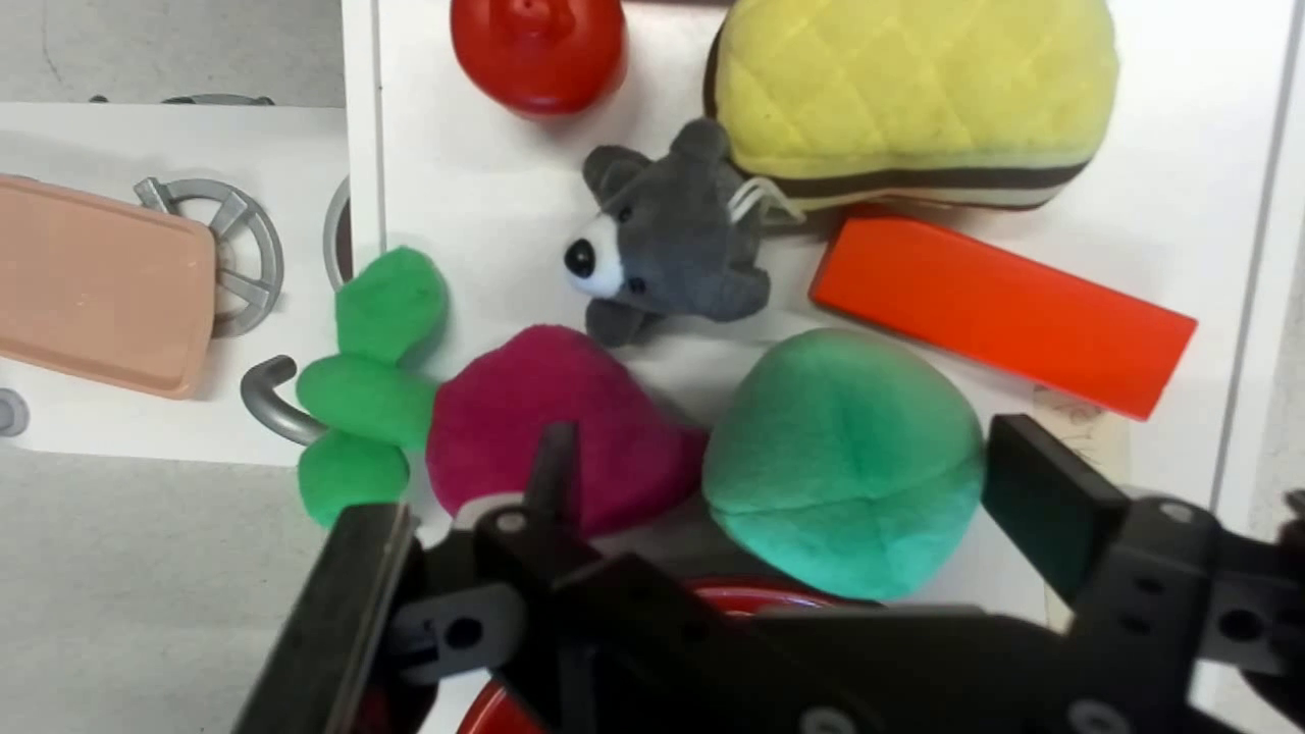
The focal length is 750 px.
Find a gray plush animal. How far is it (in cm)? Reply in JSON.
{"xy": [679, 240], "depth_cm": 16.1}
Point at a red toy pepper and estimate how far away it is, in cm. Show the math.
Pixel: (541, 50)
Endpoints: (456, 60), (627, 60)
Apparent size = 627 - 456 = 171 px
Physical size ~ 3.9 cm
Distance = focal length * physical size / apparent size = 750 * 3.9 / 171 = 17.1 cm
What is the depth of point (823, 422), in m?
0.16
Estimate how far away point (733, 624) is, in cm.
8.8
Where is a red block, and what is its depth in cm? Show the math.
Pixel: (1004, 311)
Endpoints: (828, 247), (1173, 372)
Apparent size = sqrt((1173 - 828)**2 + (372 - 247)**2) = 367 px
Physical size ~ 9.2 cm
Distance = focal length * physical size / apparent size = 750 * 9.2 / 367 = 18.8 cm
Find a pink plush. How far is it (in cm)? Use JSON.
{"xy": [623, 437], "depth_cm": 18.2}
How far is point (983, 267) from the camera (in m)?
0.19
